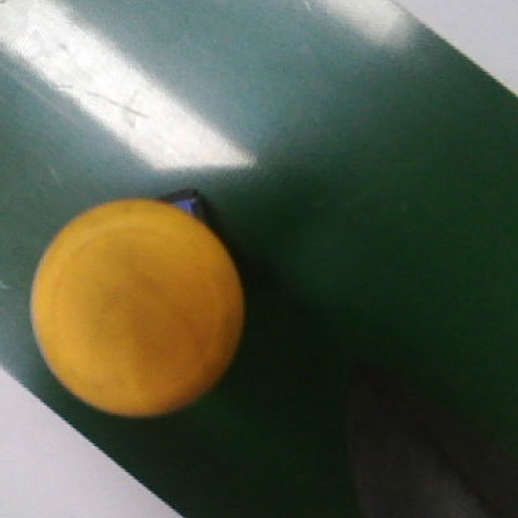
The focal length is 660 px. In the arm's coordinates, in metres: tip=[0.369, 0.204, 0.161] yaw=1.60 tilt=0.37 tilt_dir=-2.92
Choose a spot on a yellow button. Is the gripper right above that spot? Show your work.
Yellow button: at (140, 305)
Where the gripper would land: (174, 418)
Gap right in the picture ≈ -0.005 m
Gap up in the picture ≈ 0.021 m
Picture right, in the arm's axes = (cos(yaw), sin(yaw)) = (cos(1.60), sin(1.60)) = (-0.029, 1.000)
Picture up, in the arm's axes = (-sin(yaw), cos(yaw)) = (-1.000, -0.029)
Move = gap right × picture right + gap up × picture up = -0.005 × (-0.029, 1.000) + 0.021 × (-1.000, -0.029) = (-0.021, -0.006) m
Target = tip + move = (0.369, 0.204) + (-0.021, -0.006) = (0.348, 0.198) m
Distance to move = √((-0.021)² + (-0.006)²) = 0.022 m
Lined up (within 0.02 m)? 0.022 ≥ 0.02, so no
